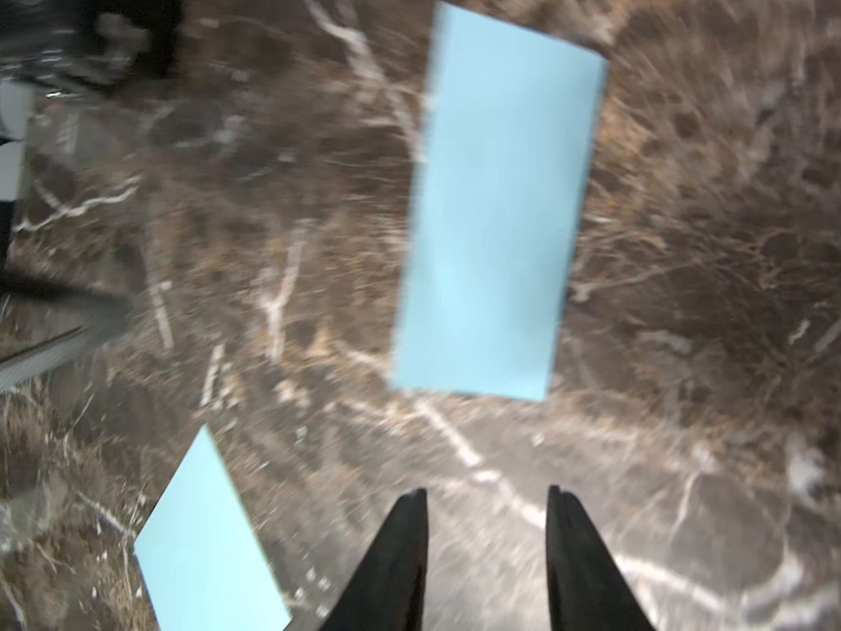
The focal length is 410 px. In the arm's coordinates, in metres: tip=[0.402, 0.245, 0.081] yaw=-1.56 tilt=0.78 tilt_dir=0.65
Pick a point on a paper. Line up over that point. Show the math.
Paper: pixel (503, 199)
Where the gripper would land: (575, 442)
Error right in the picture ~ -0.019 m
Error up in the picture ~ 0.084 m
Picture right, in the arm's axes = (cos(yaw), sin(yaw)) = (cos(-1.56), sin(-1.56)) = (0.011, -1.000)
Picture up, in the arm's axes = (-sin(yaw), cos(yaw)) = (1.000, 0.011)
Move = error right * picture right + error up * picture up = -0.019 * (0.011, -1.000) + 0.084 * (1.000, 0.011) = (0.084, 0.020) m
Goal = tip + move = (0.402, 0.245) + (0.084, 0.020) = (0.486, 0.265) m
Distance to move = sqrt(0.084**2 + 0.020**2) = 0.086 m
Lined up already (within 0.02 m)? 0.086 >= 0.02, so no
